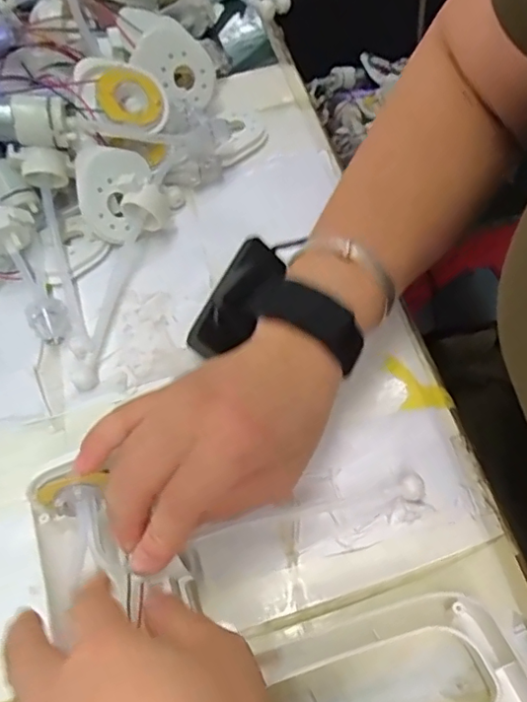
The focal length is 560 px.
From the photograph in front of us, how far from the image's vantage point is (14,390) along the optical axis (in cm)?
34.9

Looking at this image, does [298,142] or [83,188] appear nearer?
[83,188]

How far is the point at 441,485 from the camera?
0.287 meters

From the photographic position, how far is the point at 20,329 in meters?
0.374

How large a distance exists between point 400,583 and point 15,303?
297 millimetres

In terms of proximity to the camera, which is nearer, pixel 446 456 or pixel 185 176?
pixel 446 456

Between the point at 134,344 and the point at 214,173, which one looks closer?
the point at 134,344

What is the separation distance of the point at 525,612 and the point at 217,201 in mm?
329

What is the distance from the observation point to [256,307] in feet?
0.977

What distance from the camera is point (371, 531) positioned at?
0.888 ft

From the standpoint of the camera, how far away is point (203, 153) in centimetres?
42.8

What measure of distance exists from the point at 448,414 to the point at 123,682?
0.707 ft

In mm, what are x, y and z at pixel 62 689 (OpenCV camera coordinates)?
(-69, 116, 182)

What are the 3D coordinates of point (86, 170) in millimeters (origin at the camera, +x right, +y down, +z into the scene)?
(-110, -110, 392)

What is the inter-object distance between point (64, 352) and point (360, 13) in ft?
2.331

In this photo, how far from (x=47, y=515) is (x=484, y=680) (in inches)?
8.59

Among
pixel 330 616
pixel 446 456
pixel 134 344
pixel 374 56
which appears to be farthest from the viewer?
pixel 374 56

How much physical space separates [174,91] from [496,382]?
315 millimetres

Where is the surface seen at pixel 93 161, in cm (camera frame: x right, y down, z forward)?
(-10.6, -11.6, 39.3)

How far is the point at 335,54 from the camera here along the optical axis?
33.06 inches

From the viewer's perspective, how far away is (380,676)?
229 mm

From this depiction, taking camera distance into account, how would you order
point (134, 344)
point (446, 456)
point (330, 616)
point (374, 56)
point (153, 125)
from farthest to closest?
point (374, 56) → point (153, 125) → point (134, 344) → point (446, 456) → point (330, 616)

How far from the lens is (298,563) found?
265mm
